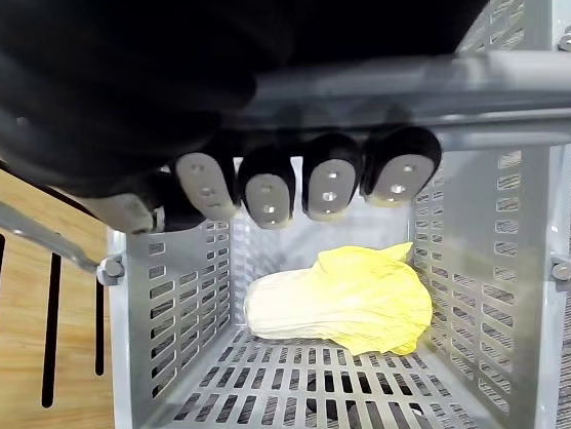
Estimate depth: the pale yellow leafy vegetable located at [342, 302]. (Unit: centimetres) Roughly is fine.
Close to 32 centimetres.
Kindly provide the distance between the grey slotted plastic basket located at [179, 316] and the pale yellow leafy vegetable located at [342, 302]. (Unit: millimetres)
Estimated: 162 millimetres.
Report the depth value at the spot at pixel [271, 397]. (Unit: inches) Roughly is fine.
Its depth is about 9 inches.
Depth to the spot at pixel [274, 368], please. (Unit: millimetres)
The depth is 269 millimetres.
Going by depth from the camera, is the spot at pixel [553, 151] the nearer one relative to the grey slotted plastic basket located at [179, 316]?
yes
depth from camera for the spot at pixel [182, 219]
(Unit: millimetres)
Roughly 104 millimetres from the viewpoint.
